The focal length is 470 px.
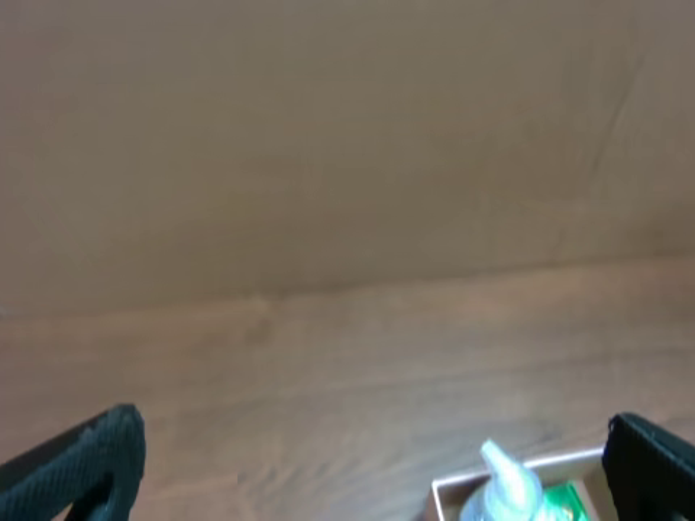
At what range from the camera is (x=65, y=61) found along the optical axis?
1.400ft

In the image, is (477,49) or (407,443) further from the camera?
(407,443)

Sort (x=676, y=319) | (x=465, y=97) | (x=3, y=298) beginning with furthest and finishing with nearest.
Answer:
(x=3, y=298)
(x=676, y=319)
(x=465, y=97)

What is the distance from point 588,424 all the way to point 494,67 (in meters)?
0.425

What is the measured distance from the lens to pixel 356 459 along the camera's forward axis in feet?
1.769

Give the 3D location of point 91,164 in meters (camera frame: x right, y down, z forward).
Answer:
(-0.269, -0.102, 0.513)

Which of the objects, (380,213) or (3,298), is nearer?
(380,213)

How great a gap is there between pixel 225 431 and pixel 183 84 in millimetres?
389

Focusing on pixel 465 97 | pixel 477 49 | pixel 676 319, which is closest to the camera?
pixel 477 49

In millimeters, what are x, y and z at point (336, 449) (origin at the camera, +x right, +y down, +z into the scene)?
(-12, 220, 548)

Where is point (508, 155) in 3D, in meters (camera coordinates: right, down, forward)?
(0.192, -0.124, 0.546)

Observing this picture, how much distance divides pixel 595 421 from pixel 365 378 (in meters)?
0.286

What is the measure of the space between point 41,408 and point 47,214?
24.3 cm

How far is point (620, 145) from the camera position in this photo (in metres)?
0.544

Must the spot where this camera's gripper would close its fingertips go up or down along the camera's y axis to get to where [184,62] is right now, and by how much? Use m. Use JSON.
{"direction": "up", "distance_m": 0.213}

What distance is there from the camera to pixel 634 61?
463mm

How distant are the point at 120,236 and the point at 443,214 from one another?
0.406 m

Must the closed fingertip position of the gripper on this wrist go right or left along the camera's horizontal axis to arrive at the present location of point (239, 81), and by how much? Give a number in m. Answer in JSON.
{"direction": "left", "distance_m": 0.107}

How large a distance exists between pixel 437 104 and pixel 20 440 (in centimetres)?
61.9

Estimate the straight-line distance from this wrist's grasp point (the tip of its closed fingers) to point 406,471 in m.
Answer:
0.482

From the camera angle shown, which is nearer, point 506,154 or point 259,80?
point 259,80

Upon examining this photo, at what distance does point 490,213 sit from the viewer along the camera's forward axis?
61.6 centimetres

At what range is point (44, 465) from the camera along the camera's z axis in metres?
0.071

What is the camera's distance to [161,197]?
0.554 metres

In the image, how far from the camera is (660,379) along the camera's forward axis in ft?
1.883

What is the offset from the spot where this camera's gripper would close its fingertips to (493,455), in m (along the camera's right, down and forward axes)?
(0.113, 0.124, 0.277)

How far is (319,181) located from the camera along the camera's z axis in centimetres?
55.3
